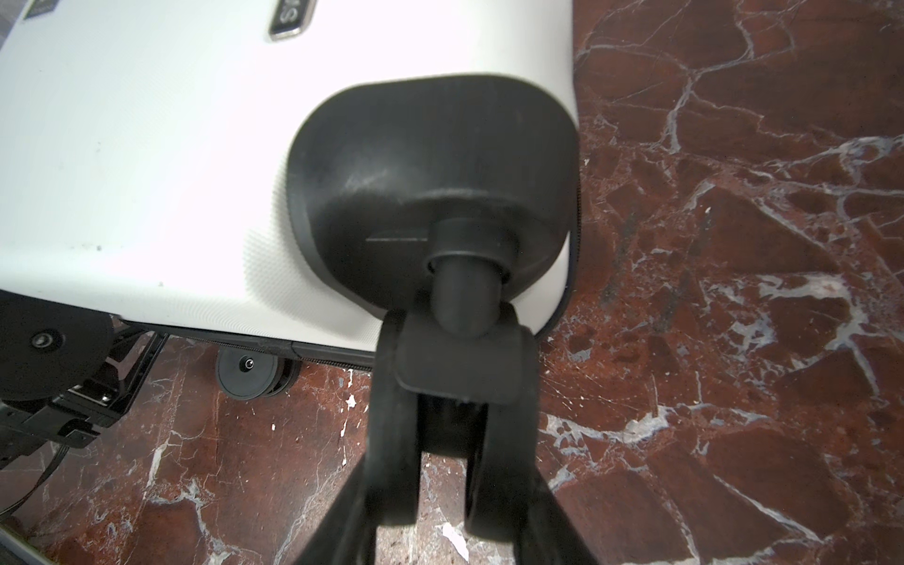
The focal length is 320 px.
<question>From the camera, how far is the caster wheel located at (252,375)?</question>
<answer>280 mm</answer>
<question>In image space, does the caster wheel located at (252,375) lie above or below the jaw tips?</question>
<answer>above</answer>
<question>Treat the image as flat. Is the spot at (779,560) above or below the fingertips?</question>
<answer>below</answer>
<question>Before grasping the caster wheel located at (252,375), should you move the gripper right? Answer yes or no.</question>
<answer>no</answer>
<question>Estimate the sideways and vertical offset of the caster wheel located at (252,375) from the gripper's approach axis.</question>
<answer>left by 161 mm; down by 104 mm</answer>
